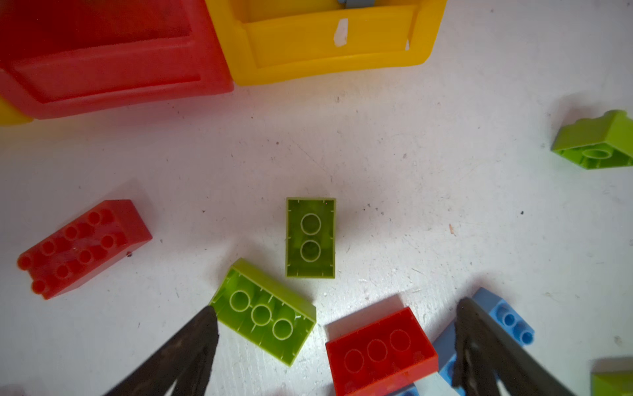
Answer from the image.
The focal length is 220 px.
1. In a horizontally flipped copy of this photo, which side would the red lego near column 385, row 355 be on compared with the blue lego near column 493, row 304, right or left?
right
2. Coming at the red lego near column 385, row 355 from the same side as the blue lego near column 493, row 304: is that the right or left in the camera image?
right
